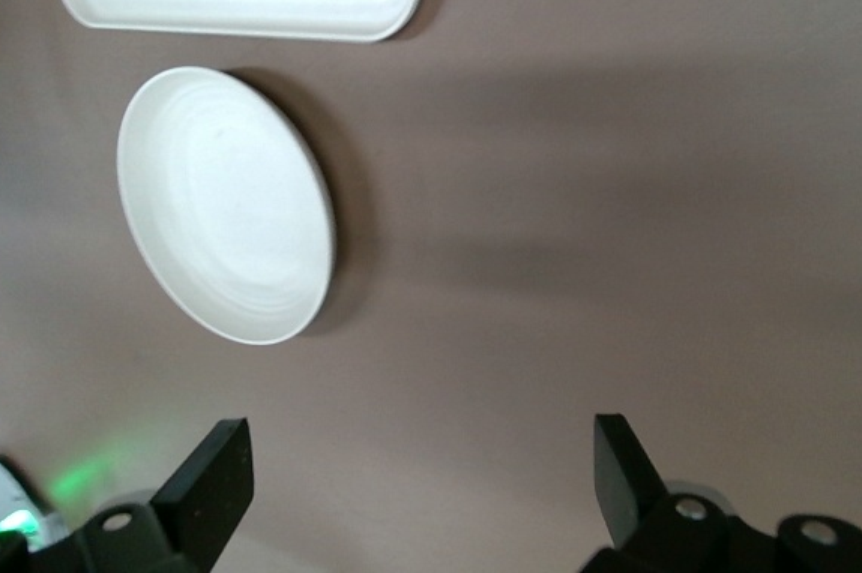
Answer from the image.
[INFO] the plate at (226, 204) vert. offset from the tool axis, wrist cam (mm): up 37
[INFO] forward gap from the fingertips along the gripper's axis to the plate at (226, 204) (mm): 268
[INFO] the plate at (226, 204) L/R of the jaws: left
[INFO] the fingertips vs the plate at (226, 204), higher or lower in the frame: lower
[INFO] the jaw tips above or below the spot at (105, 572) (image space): above
